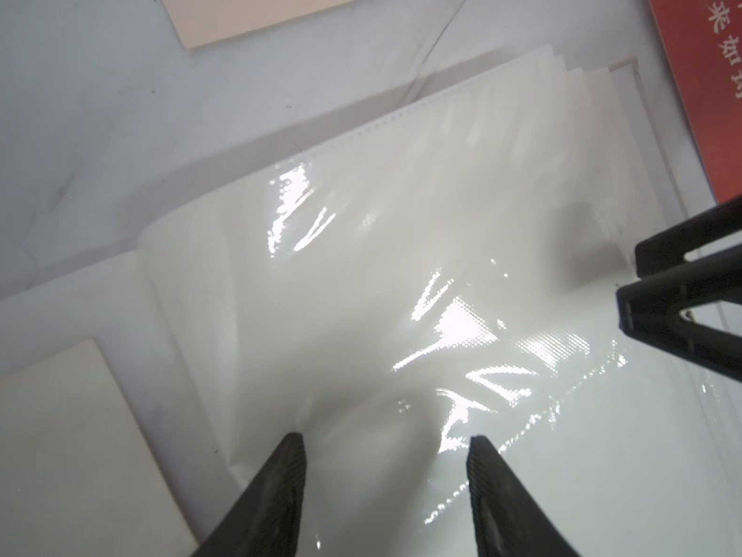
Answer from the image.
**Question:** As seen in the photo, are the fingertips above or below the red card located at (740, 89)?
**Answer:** The fingertips appear below the red card located at (740, 89) in the photo.

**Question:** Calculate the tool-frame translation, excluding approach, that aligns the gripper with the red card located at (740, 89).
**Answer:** 19.5 cm to the right and 9.5 cm up to line up with the red card located at (740, 89).

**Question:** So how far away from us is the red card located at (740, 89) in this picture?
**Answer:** That's 17.9 cm.

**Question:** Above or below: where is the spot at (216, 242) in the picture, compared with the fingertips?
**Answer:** The spot at (216, 242) appears above the fingertips in the picture.

